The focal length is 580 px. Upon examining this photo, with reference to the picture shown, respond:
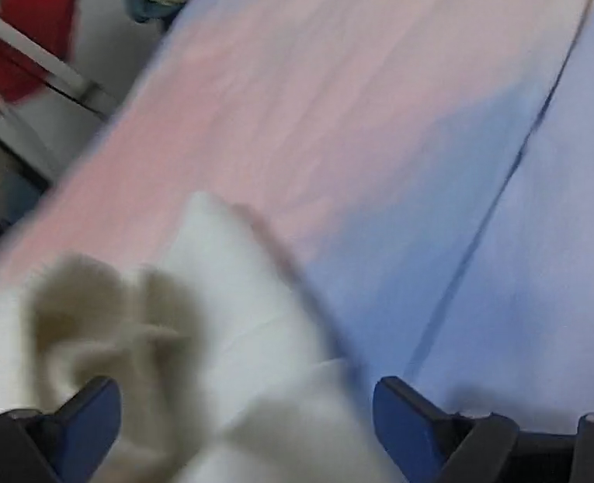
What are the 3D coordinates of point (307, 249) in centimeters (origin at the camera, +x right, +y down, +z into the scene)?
(0.6, 0.4, 30.2)

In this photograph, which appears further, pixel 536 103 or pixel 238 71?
pixel 238 71

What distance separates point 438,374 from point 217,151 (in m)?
0.269

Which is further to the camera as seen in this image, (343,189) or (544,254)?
(343,189)

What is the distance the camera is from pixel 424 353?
0.735 ft

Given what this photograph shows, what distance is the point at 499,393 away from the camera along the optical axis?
0.193 m

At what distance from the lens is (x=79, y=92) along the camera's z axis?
3.848 ft

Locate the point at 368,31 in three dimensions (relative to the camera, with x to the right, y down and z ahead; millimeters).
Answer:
(49, -139, 366)

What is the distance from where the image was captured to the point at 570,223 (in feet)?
0.653

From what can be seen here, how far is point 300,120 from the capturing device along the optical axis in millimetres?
370

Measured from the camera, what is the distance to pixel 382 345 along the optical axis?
238 millimetres

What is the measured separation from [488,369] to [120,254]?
0.332 metres

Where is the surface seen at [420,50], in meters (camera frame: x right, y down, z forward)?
(0.072, -0.110, 0.318)

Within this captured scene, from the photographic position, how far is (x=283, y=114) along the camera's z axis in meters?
0.388

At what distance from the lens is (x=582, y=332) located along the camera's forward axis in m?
0.179

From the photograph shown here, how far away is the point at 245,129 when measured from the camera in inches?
16.30

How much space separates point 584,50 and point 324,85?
0.183m

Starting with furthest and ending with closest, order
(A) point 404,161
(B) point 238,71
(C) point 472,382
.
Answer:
(B) point 238,71
(A) point 404,161
(C) point 472,382

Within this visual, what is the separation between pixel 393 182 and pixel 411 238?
38 millimetres

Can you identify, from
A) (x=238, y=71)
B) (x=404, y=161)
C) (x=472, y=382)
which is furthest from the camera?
(x=238, y=71)

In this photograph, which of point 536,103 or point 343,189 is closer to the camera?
point 536,103

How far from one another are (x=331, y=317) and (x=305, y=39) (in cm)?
23.7

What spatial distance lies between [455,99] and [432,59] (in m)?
0.043
